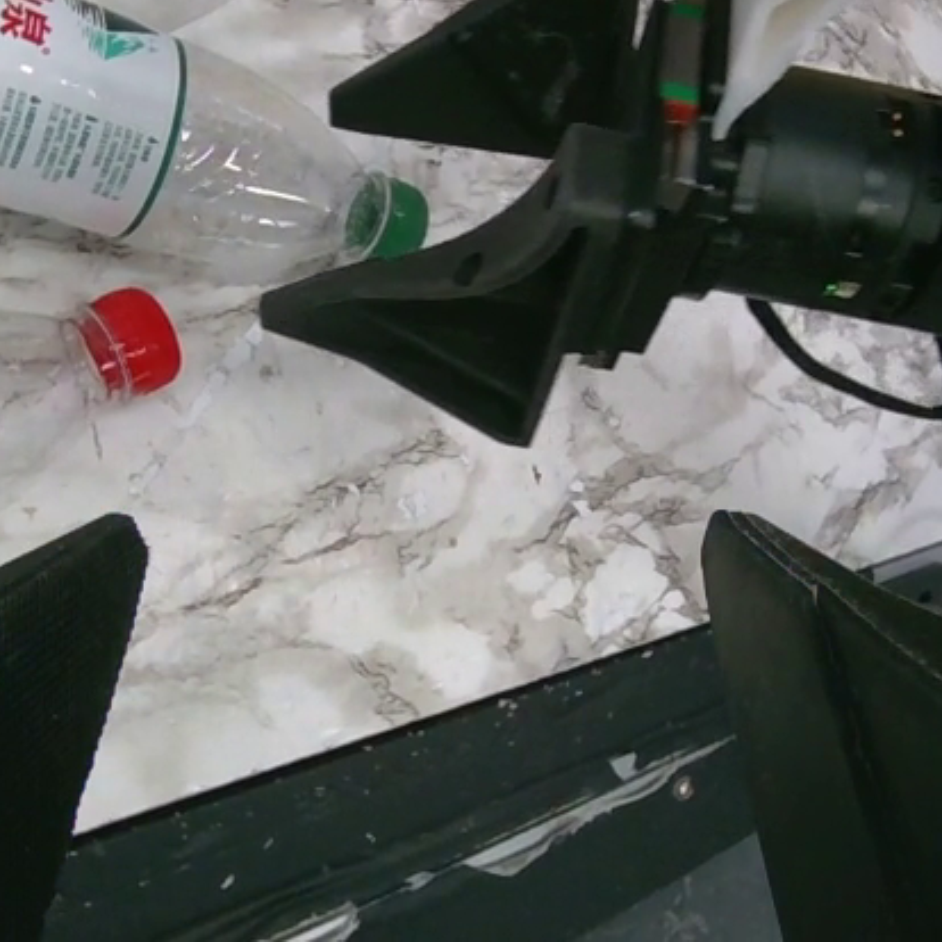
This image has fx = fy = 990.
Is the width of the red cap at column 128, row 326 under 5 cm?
yes
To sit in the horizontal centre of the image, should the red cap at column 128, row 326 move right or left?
right
